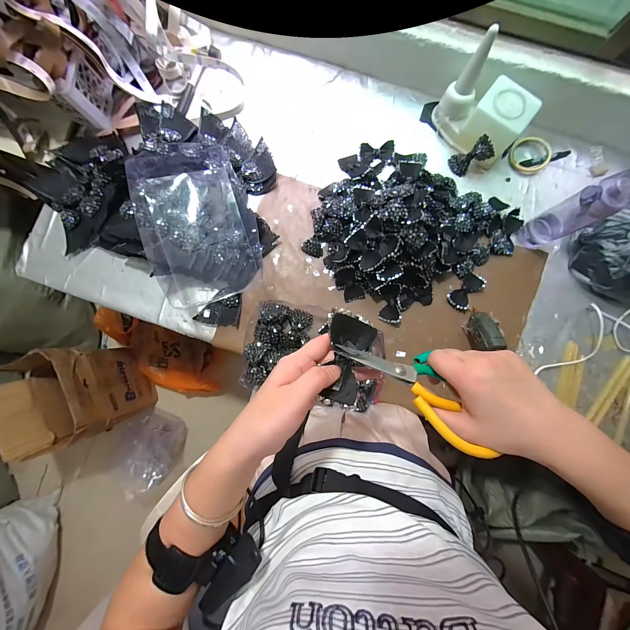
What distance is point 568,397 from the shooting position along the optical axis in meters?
0.65

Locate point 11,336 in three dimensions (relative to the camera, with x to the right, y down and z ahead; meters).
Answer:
(-1.213, 0.084, 1.099)

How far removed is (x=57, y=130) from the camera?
71.5 centimetres

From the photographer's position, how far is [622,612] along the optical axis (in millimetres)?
780

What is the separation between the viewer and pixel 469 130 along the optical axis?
2.128 feet

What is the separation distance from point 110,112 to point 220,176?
38.6 centimetres

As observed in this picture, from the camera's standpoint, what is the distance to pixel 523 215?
0.69 m

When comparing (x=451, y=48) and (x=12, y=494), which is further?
(x=12, y=494)

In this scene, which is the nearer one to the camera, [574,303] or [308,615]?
[308,615]

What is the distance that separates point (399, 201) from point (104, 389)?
4.062 feet

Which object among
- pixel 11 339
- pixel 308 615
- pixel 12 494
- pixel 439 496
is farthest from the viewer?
pixel 12 494

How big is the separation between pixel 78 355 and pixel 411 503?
1230 millimetres

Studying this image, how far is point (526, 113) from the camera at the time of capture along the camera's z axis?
595mm

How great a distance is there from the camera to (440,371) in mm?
277

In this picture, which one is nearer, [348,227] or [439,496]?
[439,496]

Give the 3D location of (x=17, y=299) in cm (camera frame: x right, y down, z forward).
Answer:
(-111.3, -5.7, 102.9)

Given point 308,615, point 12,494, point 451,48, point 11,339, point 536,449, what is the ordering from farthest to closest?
point 12,494 > point 11,339 > point 451,48 > point 536,449 > point 308,615

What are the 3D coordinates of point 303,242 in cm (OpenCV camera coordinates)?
(-2.7, -17.6, 67.3)

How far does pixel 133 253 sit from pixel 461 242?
2.469 ft

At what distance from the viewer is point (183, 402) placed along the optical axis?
1.38 metres

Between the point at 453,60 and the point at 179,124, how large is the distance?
67.1 cm

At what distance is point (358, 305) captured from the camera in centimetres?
67.3

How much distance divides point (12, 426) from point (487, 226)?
5.366ft
